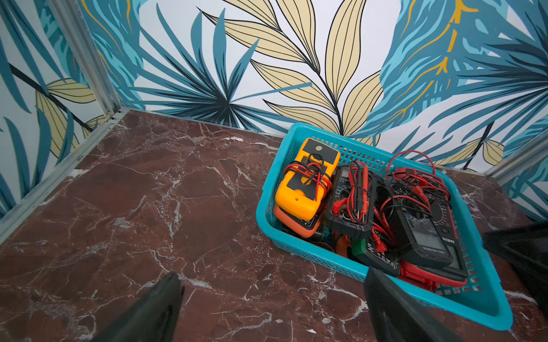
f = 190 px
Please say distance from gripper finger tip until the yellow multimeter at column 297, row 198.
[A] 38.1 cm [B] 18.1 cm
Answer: [B] 18.1 cm
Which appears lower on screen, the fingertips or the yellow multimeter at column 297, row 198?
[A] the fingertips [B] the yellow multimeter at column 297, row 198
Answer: [A] the fingertips
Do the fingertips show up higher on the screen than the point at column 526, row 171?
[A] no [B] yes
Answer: [A] no
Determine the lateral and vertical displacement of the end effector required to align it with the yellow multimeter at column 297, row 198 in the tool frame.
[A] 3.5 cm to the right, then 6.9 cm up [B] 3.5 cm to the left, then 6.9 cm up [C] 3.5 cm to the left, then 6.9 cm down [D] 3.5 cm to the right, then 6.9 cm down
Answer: [D] 3.5 cm to the right, then 6.9 cm down
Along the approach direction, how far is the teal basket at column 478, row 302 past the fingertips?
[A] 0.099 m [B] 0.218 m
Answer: [A] 0.099 m
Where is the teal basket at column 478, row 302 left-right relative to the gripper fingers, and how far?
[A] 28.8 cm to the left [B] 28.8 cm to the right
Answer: [B] 28.8 cm to the right
